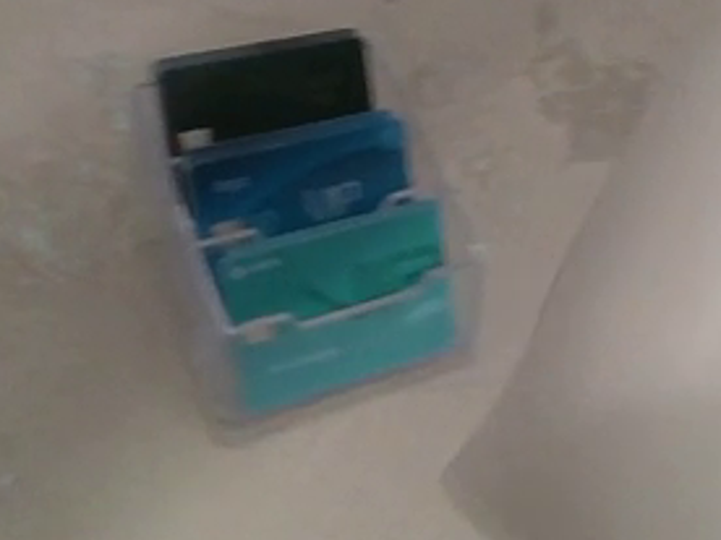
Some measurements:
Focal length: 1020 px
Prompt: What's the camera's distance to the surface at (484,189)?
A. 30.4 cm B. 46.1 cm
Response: B

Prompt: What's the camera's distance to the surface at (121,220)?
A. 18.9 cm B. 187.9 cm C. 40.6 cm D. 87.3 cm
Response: C

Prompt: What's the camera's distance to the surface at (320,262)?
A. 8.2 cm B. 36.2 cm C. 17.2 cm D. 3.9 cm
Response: B

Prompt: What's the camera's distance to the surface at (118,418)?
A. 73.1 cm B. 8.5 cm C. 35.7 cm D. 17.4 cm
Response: C

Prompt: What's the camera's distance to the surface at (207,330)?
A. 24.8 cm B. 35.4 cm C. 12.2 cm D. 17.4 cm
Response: B

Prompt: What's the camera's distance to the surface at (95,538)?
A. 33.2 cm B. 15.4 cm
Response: A

